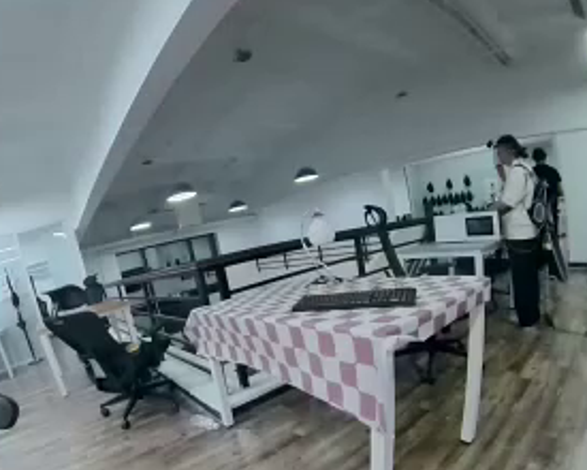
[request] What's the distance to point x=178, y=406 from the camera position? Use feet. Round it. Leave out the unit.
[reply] 7
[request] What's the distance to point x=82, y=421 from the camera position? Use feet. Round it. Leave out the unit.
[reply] 6
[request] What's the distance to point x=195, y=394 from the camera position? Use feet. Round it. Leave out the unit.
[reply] 7
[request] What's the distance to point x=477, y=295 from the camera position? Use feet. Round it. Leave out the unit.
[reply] 4
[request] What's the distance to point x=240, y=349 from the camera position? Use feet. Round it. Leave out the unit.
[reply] 5
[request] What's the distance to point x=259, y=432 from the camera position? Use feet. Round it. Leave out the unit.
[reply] 5
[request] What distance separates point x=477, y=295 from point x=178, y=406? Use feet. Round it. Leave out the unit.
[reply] 7
